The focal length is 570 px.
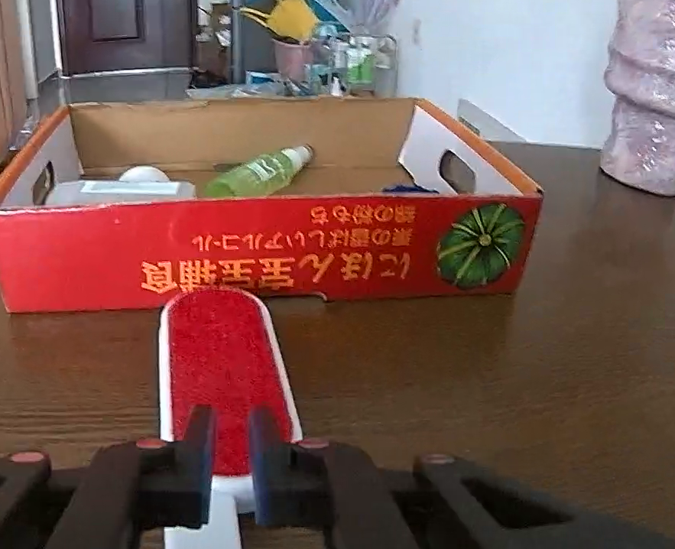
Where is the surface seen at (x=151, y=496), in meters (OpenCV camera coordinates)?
(-0.030, 0.037, 0.087)

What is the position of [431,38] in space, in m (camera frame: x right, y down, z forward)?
(0.319, -0.737, 1.692)

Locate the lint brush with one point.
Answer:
[230,380]

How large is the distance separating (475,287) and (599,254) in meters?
0.15

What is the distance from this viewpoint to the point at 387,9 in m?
2.04

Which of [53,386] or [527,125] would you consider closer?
[53,386]

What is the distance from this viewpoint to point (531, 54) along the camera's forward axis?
116.5 cm

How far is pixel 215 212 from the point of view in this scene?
28.8cm

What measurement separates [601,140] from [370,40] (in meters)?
1.15

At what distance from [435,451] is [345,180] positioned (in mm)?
307

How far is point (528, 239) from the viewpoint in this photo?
34.3 centimetres

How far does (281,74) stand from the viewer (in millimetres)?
2701

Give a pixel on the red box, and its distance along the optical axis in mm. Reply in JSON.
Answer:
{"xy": [261, 258], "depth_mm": 310}

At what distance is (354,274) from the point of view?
0.33m

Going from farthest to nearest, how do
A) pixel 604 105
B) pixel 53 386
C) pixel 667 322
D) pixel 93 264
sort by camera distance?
1. pixel 604 105
2. pixel 667 322
3. pixel 93 264
4. pixel 53 386

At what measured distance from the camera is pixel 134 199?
0.970ft

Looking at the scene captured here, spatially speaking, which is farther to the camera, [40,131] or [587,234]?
[587,234]

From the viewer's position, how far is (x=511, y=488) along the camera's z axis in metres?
0.09

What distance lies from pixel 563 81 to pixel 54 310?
3.535ft
